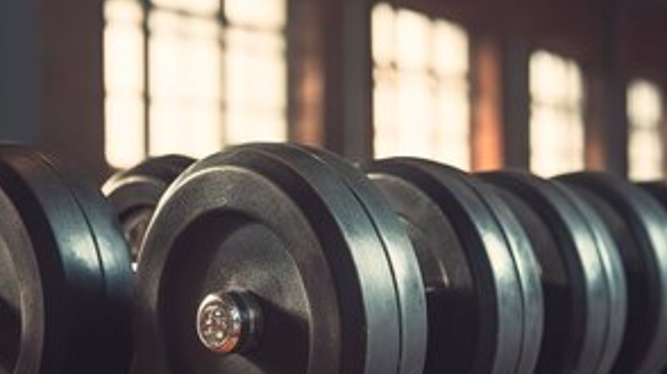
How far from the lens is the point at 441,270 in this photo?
1.17 meters

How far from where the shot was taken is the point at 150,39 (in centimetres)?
586

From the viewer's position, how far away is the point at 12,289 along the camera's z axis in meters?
1.13

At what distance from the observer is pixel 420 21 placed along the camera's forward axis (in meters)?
7.68

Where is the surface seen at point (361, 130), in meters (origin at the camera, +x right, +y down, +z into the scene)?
(0.16, -0.31, 6.89)

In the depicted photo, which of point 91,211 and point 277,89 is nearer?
point 91,211

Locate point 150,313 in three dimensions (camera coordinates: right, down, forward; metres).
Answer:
(-0.15, 0.11, 1.05)

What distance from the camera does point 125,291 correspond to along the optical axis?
115cm

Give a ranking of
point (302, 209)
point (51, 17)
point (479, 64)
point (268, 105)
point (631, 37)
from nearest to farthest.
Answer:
point (302, 209)
point (51, 17)
point (268, 105)
point (479, 64)
point (631, 37)

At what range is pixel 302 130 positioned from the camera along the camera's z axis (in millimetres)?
6667

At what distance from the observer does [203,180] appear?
103 centimetres

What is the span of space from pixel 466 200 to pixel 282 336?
0.90 feet

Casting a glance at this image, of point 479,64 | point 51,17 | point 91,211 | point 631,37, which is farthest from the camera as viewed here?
point 631,37

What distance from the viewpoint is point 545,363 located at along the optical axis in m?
1.33

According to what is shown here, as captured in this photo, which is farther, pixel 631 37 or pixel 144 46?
pixel 631 37

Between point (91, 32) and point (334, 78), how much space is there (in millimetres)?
1669

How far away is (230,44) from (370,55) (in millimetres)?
978

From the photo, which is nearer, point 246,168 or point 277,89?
point 246,168

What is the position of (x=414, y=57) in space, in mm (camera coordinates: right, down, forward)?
(485, -776, 7573)

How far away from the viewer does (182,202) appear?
104 centimetres

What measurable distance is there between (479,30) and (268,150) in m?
7.19

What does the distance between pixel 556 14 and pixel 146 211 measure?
7.50m

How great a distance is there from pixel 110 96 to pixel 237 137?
0.89 meters
